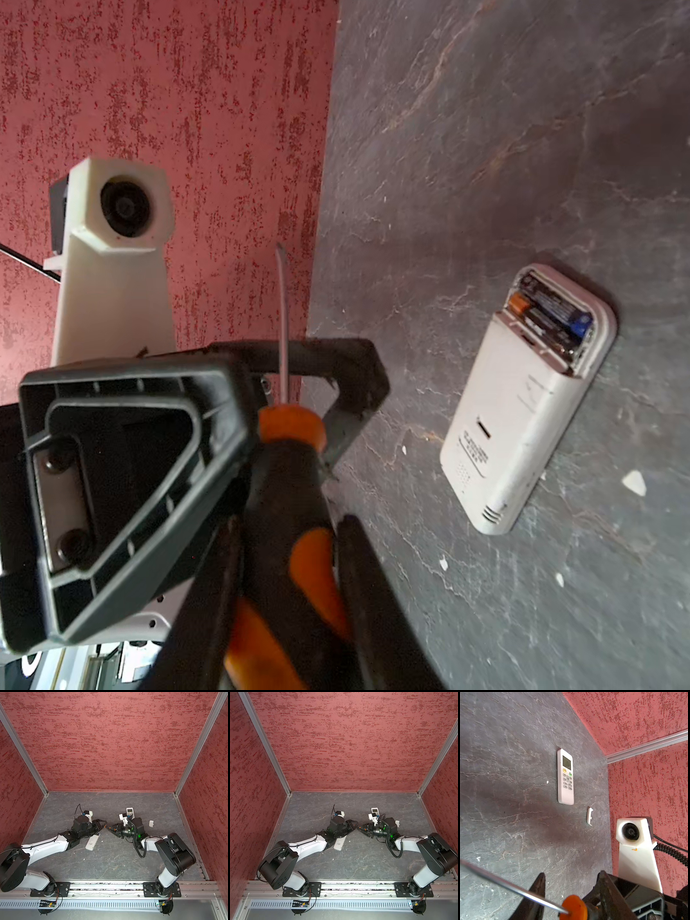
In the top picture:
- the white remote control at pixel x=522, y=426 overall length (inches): 5.2
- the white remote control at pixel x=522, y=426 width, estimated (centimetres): 5.3
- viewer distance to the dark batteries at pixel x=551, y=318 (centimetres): 19.9
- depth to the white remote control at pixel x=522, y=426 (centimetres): 20.7
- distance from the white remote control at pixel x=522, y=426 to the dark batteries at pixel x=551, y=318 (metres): 0.050
